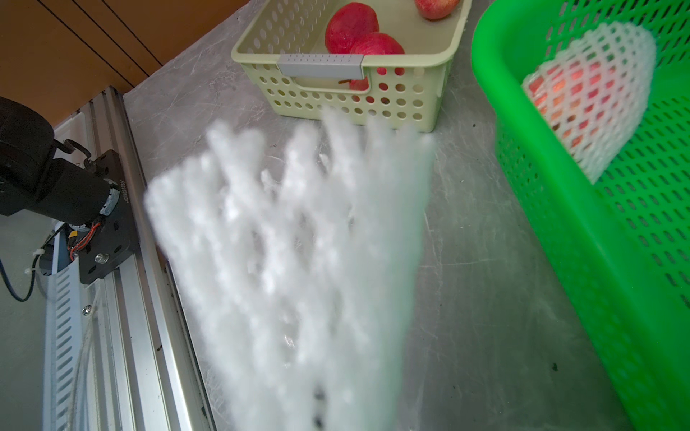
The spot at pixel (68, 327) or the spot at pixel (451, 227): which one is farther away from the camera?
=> The spot at pixel (68, 327).
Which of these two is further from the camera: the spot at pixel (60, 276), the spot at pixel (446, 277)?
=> The spot at pixel (60, 276).
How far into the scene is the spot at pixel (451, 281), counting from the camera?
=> 18.4 cm.
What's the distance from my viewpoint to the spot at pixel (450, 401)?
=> 15.7 cm.
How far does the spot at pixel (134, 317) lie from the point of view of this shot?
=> 25.0 cm.
